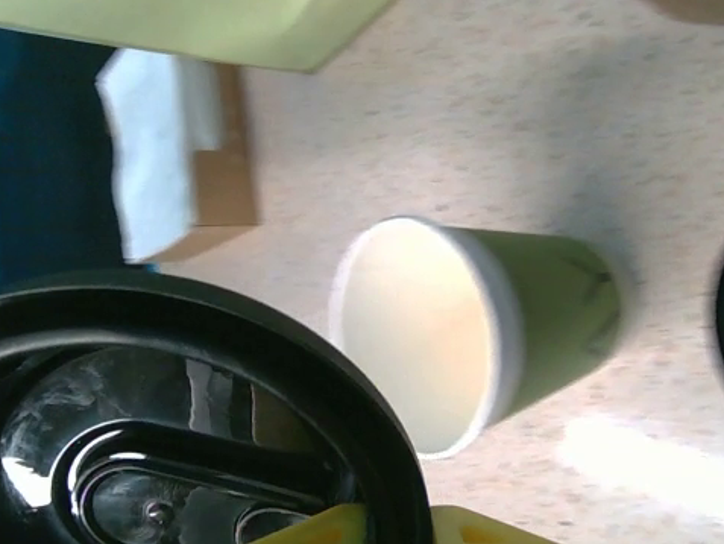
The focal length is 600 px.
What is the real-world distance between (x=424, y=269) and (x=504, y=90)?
120 millimetres

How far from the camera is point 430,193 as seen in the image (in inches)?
14.06

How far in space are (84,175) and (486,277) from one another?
73.5 cm

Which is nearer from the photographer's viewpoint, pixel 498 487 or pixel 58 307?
pixel 58 307

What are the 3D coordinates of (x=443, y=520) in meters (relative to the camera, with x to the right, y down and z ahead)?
(0.011, 0.034, 0.080)

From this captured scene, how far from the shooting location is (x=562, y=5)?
27.6 cm

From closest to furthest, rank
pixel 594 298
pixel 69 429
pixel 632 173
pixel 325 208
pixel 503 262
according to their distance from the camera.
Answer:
pixel 69 429 → pixel 503 262 → pixel 594 298 → pixel 632 173 → pixel 325 208

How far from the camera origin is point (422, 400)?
0.241m

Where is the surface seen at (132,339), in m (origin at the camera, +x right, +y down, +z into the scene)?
(-0.029, 0.009, 0.075)

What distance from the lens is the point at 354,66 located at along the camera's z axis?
40.8 centimetres

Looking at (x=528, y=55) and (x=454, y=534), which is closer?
(x=454, y=534)

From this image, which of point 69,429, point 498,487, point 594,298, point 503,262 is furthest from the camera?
point 498,487

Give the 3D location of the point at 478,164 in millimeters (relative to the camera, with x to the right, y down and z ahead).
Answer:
(64, -58, 324)

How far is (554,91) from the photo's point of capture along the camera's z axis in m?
0.283

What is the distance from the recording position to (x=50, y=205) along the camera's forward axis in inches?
30.41

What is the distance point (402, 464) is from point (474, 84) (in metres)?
0.280

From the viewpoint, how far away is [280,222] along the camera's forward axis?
1.664 feet

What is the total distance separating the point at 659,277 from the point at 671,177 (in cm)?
4.2

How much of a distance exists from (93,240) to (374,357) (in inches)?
26.24

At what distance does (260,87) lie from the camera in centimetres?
51.8

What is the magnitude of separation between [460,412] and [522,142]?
0.146m

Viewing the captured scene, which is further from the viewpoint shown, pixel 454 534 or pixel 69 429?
pixel 69 429

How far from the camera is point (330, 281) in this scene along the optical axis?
1.486 feet
